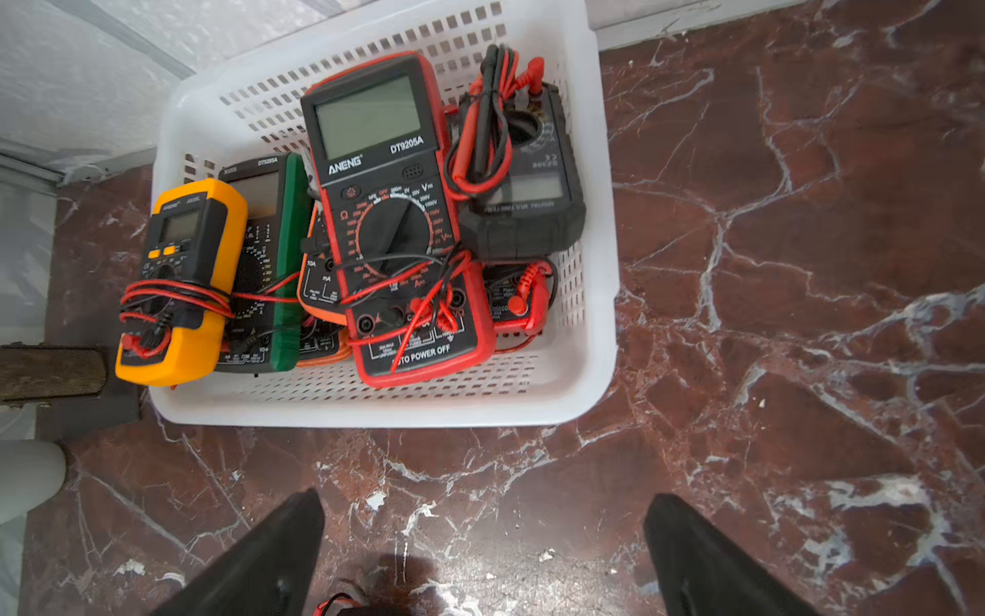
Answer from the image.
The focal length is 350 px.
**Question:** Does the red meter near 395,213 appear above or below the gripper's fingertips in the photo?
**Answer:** above

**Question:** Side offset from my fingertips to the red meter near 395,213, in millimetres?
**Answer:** left: 54 mm

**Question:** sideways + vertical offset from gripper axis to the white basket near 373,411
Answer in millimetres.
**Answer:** left: 69 mm, then down: 62 mm

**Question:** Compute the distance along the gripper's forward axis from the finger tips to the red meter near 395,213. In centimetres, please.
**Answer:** 14.8 cm

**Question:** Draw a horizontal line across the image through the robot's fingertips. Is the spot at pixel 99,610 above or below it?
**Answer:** below

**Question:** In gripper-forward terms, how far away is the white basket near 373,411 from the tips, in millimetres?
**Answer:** 104 mm

